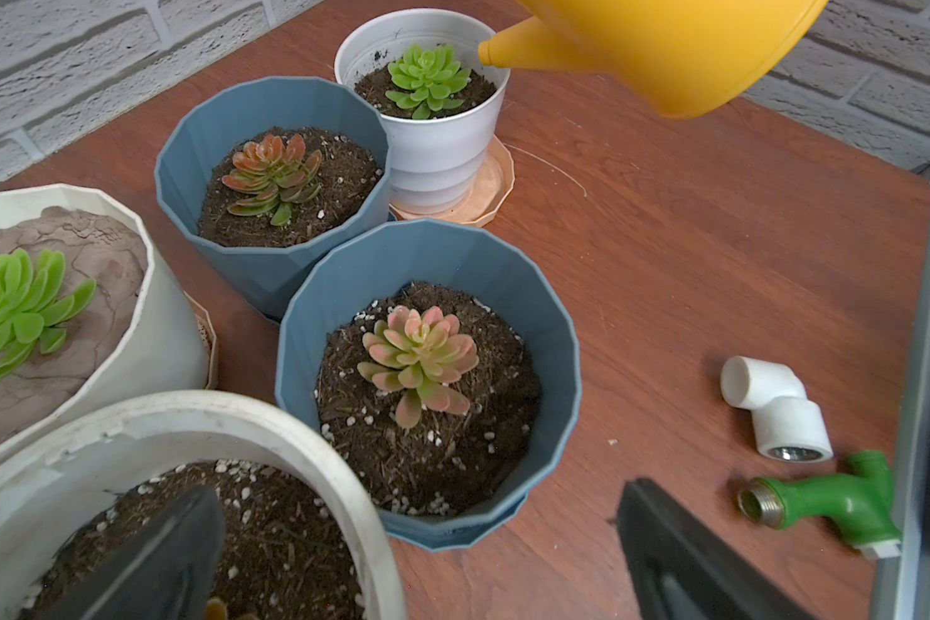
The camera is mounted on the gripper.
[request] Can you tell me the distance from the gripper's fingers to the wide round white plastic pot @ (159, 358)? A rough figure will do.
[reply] approx. 7 inches
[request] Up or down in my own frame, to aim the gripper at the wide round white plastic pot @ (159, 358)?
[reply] down
